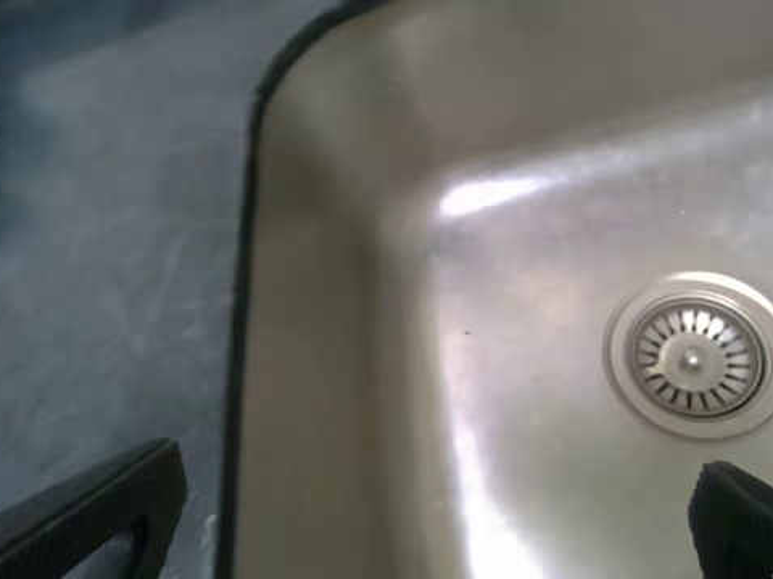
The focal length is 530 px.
> What's the along-axis gap between the gripper tips and the round drain @ 704,354?
A) 49.2 centimetres B) 11.2 centimetres C) 23.5 centimetres D) 102.8 centimetres
C)
> Which side of the fingers is the round drain @ 704,354 on, and how far over?
A) left: 18.3 centimetres B) right: 18.3 centimetres
B)
